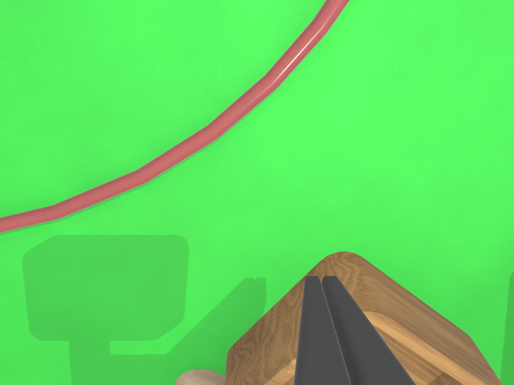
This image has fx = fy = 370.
Q1. To aim the TCP right at the surface at (422,100), is that up or down in the image?
A1. Move up in the image.

Q2. In the approach direction, what's the distance between the fingertips and the surface at (495,166)?
A2. 47 mm forward.

Q3. Exercise: find the lateral displacement from the fingertips to the surface at (495,166).
A3. 70 mm right, more or less.

Q4. Is the surface at (392,212) within a radius of 40 mm around the gripper fingertips?
A4. no

Q5. How far should you strafe to line up with the surface at (422,100)?
A5. Probably 39 mm right.

Q6. I'm the arm. In my wrist camera, how far is the surface at (495,166) above or below where I'm pointing?
A6. About 18 mm up.

Q7. Please estimate how far the surface at (422,100) lies ahead of the gripper tips along its pointing axis.
A7. 47 mm in the pointing direction.

